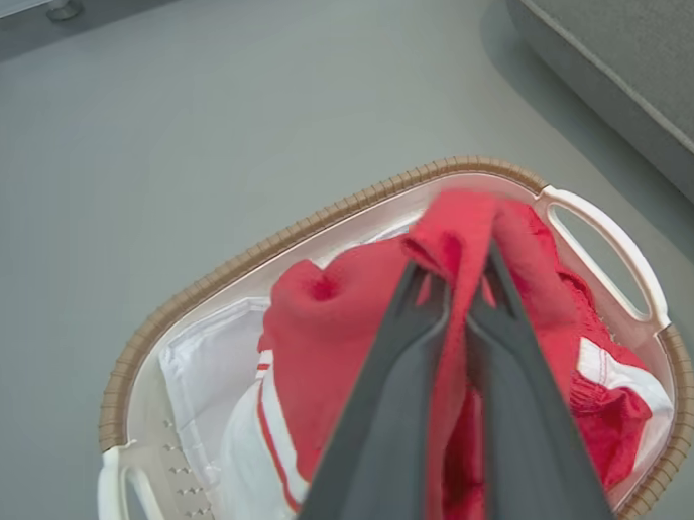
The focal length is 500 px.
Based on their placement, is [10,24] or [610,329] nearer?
[610,329]

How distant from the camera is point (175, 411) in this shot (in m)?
0.302

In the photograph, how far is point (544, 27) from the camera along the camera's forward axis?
0.436m

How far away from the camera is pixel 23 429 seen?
1.375 feet

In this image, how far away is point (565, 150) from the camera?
496 millimetres

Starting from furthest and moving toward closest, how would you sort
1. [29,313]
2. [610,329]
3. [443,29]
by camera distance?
[443,29] > [29,313] > [610,329]

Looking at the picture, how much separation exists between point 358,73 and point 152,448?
423mm

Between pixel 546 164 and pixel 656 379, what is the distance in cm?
27.8

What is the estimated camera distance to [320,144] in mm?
512

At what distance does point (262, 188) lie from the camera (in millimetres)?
493

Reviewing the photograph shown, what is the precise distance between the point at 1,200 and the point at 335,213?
0.360 m

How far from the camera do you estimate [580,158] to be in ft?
1.609

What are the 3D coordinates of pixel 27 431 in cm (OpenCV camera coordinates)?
(-23.6, 12.8, 41.8)

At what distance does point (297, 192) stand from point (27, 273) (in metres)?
0.235

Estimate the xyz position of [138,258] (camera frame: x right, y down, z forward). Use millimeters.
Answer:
(-179, -3, 470)

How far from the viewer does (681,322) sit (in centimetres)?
41.5

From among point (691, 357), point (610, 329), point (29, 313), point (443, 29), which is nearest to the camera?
point (610, 329)

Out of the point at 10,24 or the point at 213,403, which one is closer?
the point at 213,403

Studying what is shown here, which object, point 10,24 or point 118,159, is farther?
point 10,24

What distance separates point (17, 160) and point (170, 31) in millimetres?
210

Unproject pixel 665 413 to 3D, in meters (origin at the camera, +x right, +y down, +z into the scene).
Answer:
(0.180, 0.089, 0.258)

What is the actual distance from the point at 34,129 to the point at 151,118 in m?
0.110

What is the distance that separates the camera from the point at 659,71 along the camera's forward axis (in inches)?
13.64
